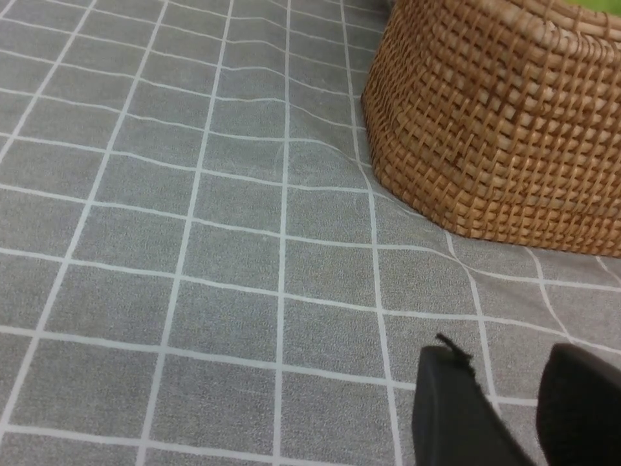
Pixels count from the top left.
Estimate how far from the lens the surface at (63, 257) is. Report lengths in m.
0.25 m
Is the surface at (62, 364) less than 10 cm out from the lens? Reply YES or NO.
NO
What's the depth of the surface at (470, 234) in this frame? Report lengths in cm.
33 cm
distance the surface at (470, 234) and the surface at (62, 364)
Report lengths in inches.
9 in
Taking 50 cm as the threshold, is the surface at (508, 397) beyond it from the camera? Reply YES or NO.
NO
